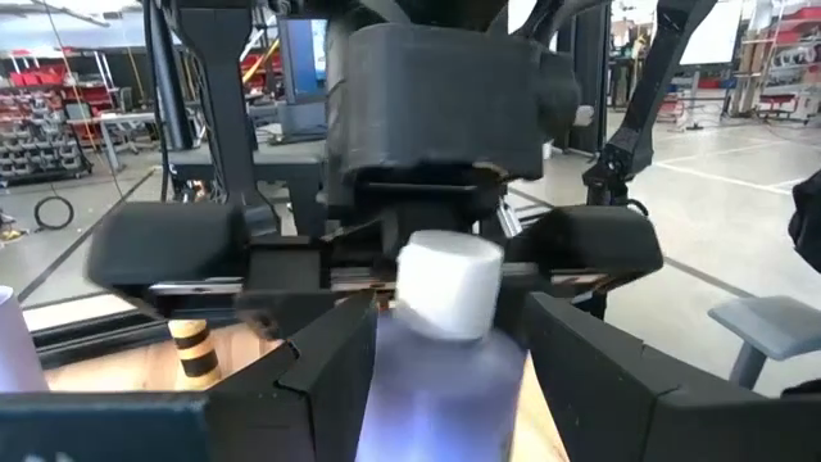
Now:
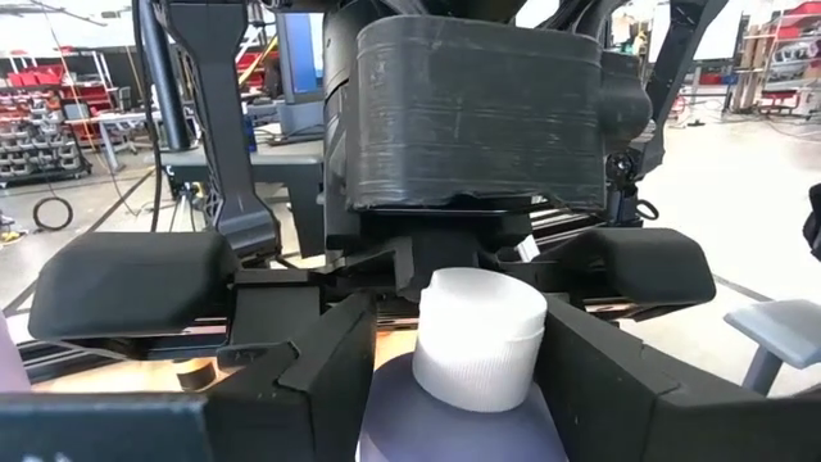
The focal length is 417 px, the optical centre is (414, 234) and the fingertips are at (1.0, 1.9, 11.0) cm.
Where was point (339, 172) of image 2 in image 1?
[336, 151]
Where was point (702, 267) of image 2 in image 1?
[652, 238]
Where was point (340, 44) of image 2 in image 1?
[341, 48]
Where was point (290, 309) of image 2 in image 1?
[295, 269]
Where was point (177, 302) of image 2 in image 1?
[203, 256]
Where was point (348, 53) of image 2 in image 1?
[345, 55]
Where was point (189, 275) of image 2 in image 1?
[212, 234]
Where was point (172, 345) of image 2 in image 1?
[192, 310]
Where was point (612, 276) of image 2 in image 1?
[575, 248]
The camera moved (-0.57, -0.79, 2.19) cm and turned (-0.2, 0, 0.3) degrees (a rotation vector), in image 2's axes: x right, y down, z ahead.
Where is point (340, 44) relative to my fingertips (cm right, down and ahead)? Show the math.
In image 1: (341, 48)
Lens distortion: small
With the camera's turn undone = (341, 48) rotated by (0.2, 0, -0.3) degrees = (340, 47)
Shift in y = 47 - 44 = 3 px, too small to triangulate
Depth ~ 14.1 cm
Right of the camera = (x - centre x) * depth / focal length = (340 - 414) * 14.1 / 417 = -2.5 cm
Down from the camera = (y - centre y) * depth / focal length = (44 - 234) * 14.1 / 417 = -6.4 cm
From the fingertips = (right, down, depth) - fingertips = (-2.5, -6.4, 14.1) - (1.0, 1.9, 11.0) = (-3.5, -8.3, 3.1) cm
If I closed now, would that point be between the fingertips? no
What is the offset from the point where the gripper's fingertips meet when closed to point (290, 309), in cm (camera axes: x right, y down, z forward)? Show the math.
In image 1: (295, 269)
Lens distortion: small
With the camera's turn undone = (295, 269) rotated by (0.2, 0, -0.3) degrees = (295, 268)
Shift in y = 268 - 309 = -41 px
Pixels from centre = 268 - 234 = 34 px
Depth = (focal length * move down - pixels from centre * move ahead) / shift = (417 * (-0.79) - 34 * 2.19) / (-41) = (-329.43 - 74.46) / (-41) = -403.89 / (-41) = 9.9 cm
Right of the camera = (x - centre x) * depth / focal length = (290 - 414) * 9.9 / 417 = -2.9 cm
Down from the camera = (y - centre y) * depth / focal length = (309 - 234) * 9.9 / 417 = 1.8 cm
From the fingertips = (right, down, depth) - fingertips = (-2.9, 1.8, 9.9) - (1.0, 1.9, 11.0) = (-3.9, -0.1, -1.1) cm
If I closed now, would that point be between the fingertips? maybe
